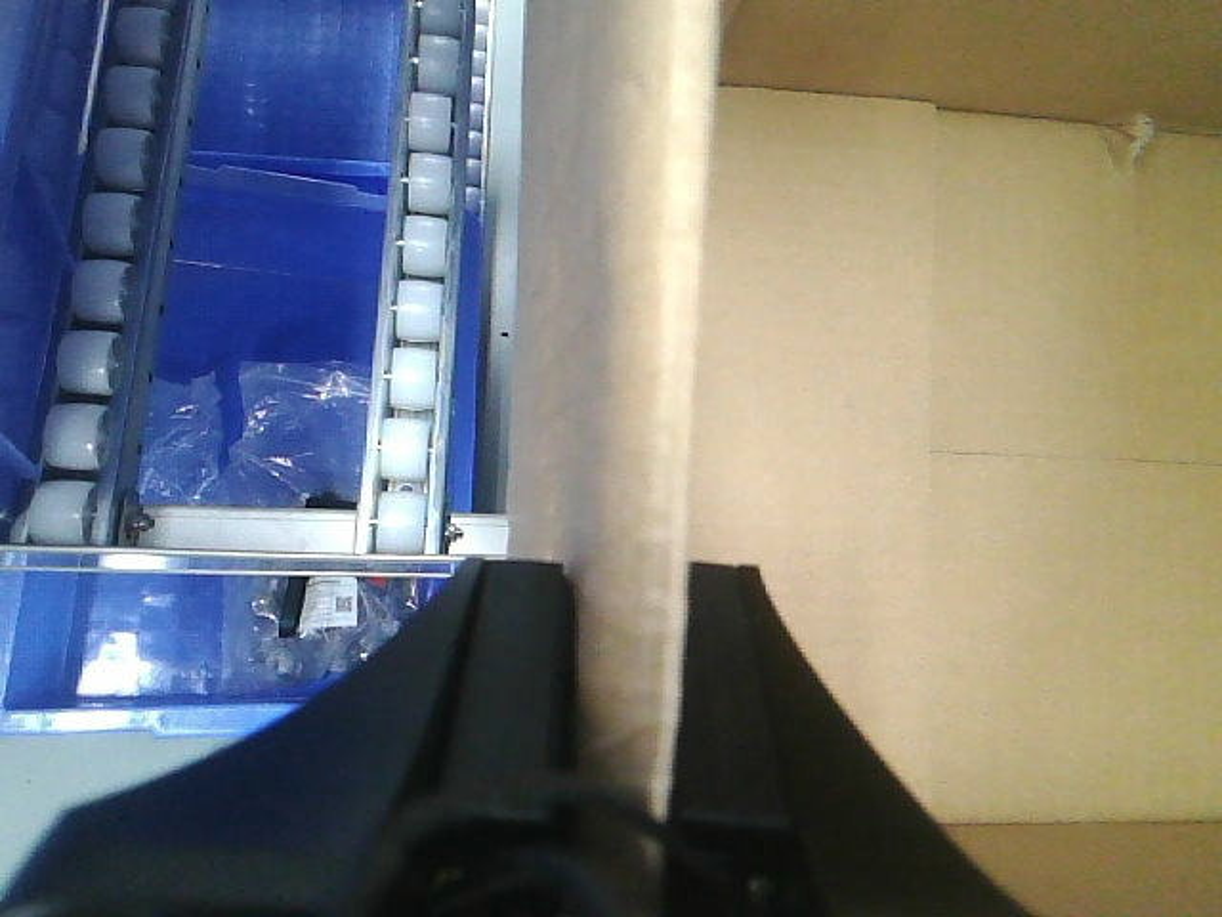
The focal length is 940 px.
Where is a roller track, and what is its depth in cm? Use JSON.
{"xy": [405, 287], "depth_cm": 48.3}
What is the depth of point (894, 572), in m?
0.327
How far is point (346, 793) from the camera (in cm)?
6.9
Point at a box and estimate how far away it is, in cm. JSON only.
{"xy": [611, 287], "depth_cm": 9.7}
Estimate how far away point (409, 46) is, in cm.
52.8
